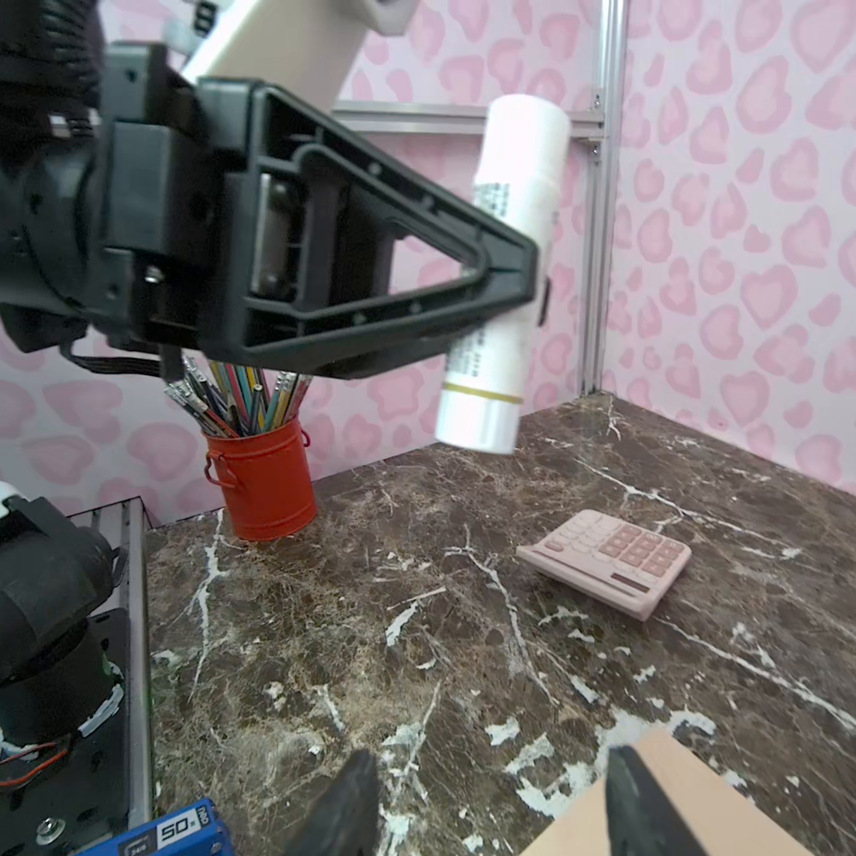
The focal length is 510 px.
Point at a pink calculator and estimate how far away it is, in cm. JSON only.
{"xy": [606, 556], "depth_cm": 46.1}
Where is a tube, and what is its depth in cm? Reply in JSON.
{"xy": [526, 132], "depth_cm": 13.3}
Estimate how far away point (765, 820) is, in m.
0.288
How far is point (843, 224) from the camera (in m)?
0.565
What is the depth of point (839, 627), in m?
0.415
